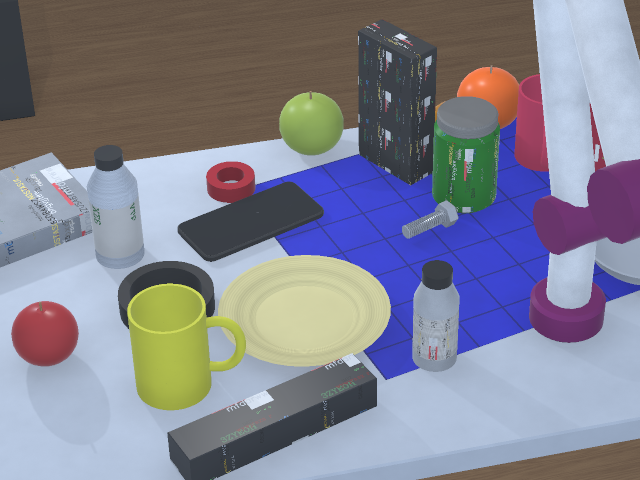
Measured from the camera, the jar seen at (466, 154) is 5.7 feet away.
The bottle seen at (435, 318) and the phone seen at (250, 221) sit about 1.0 feet from each other.
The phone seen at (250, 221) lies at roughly 5.9 feet from the camera.
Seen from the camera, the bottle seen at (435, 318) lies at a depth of 5.1 feet.
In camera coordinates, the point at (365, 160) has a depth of 6.2 feet.
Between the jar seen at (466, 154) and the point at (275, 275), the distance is 0.8 feet.
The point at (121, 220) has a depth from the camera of 5.6 feet.
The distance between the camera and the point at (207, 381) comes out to 5.2 feet.
